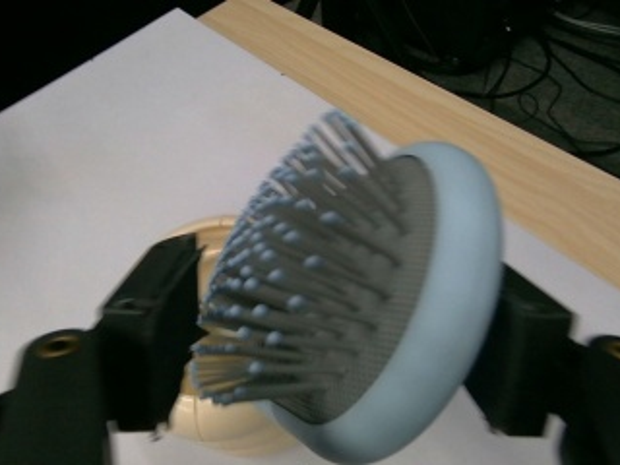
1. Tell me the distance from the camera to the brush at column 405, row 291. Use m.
0.071 metres
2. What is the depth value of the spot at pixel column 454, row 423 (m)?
0.233 metres
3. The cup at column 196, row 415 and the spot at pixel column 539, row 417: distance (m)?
0.122 metres
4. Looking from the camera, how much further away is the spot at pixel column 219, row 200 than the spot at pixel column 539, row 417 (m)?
0.258 metres
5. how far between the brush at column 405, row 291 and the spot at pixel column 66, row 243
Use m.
0.333 metres
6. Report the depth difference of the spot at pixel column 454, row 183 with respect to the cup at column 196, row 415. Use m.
-0.080 metres
